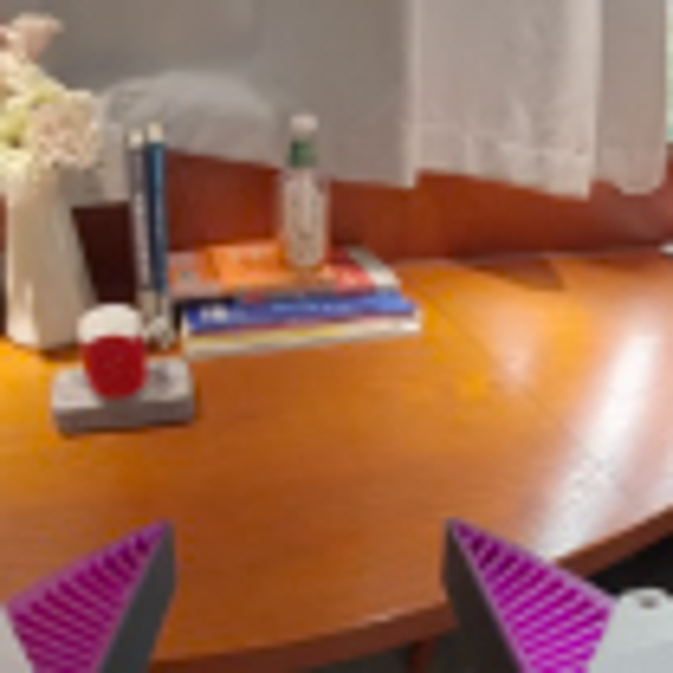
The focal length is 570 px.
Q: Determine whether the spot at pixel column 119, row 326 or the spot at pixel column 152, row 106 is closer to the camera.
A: the spot at pixel column 119, row 326
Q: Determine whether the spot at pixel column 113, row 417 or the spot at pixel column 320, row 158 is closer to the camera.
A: the spot at pixel column 113, row 417
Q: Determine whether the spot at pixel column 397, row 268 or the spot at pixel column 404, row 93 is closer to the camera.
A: the spot at pixel column 404, row 93
